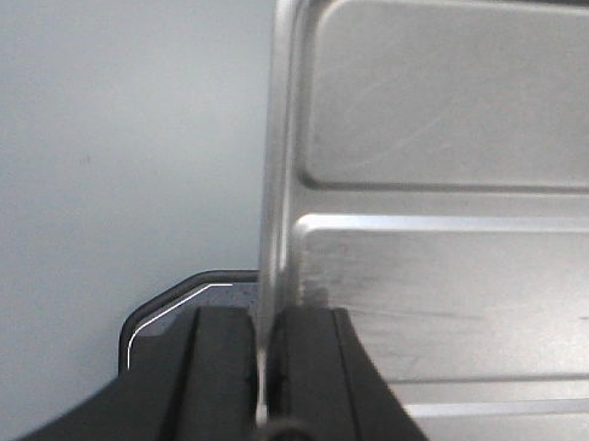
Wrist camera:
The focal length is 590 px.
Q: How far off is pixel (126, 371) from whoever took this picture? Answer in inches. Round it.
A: 4 in
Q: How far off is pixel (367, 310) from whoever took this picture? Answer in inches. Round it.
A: 6 in
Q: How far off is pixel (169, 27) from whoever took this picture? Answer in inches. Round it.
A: 38 in
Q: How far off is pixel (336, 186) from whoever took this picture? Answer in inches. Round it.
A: 5 in
